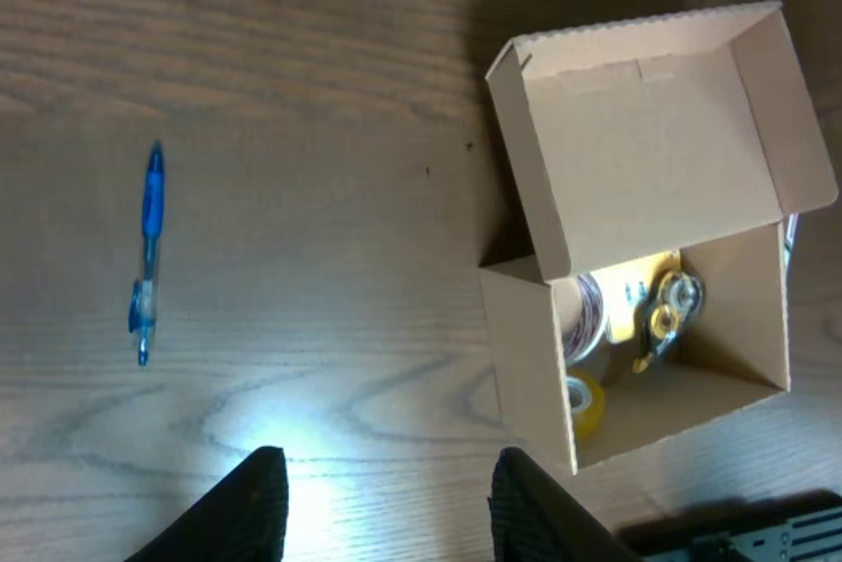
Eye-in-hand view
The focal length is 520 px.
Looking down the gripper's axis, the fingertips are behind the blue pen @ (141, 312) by 9.1 in.
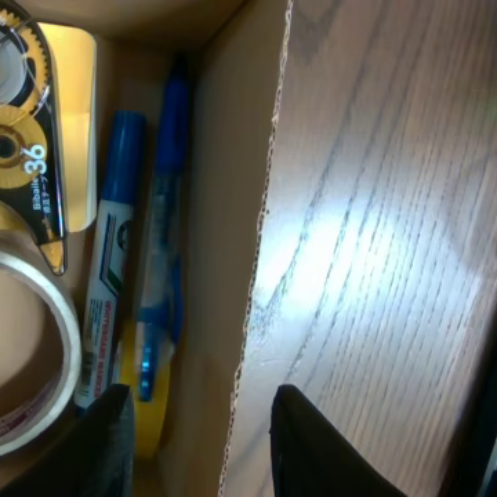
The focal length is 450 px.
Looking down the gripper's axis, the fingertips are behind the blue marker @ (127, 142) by 4.6 in.
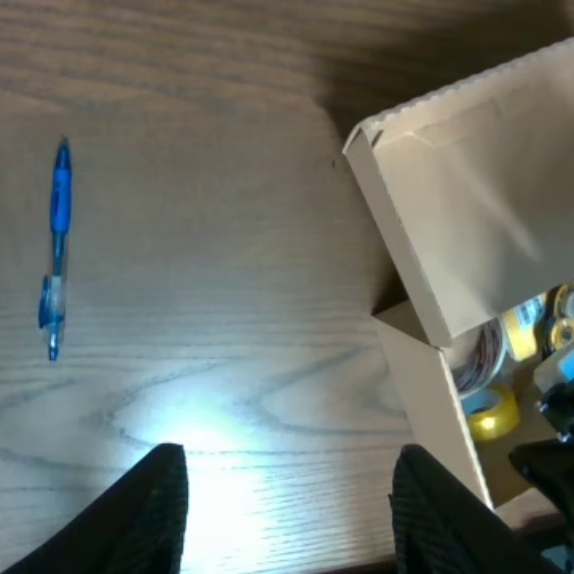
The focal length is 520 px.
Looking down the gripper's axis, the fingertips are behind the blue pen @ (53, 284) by 9.5 in.
